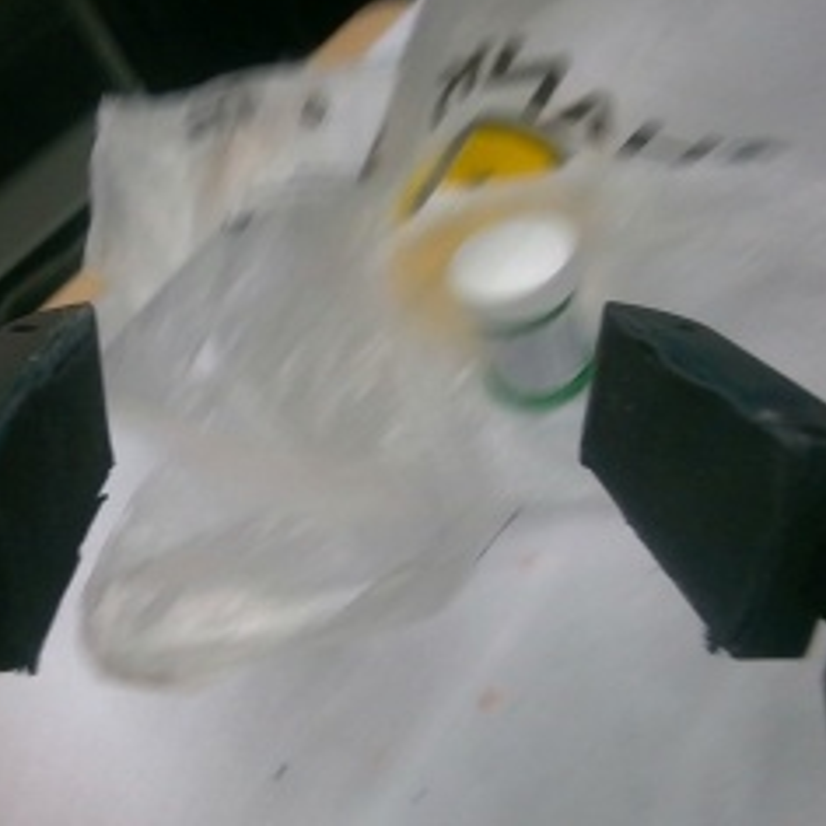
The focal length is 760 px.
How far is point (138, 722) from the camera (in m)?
0.25
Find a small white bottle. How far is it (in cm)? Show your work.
Location: (512, 274)
Edges: (508, 223), (528, 404)
Apparent size = sqrt((528 - 508)^2 + (404 - 223)^2) = 182 px
True size: about 6.4 cm
Depth = focal length * true size / apparent size = 760 * 6.4 / 182 = 26.7 cm
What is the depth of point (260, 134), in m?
0.38
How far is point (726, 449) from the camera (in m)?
0.08
